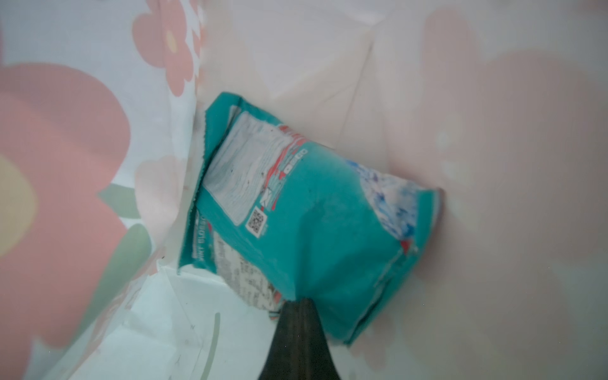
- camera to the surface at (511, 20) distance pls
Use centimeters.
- 7.9 cm
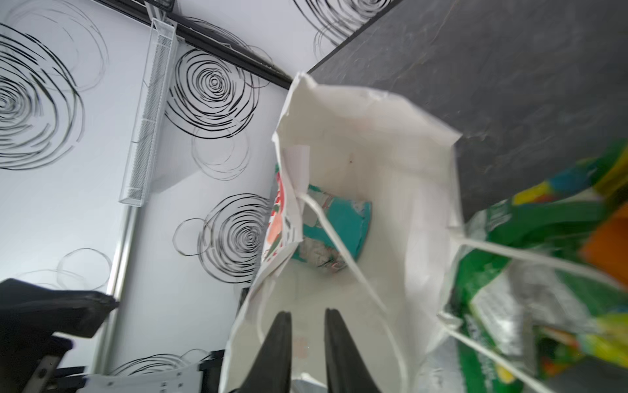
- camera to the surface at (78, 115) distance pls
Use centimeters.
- 58.1 cm
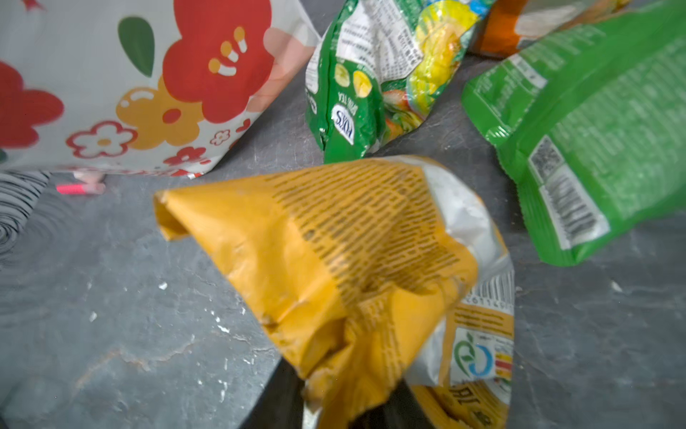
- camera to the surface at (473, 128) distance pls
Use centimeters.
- 17.1 cm
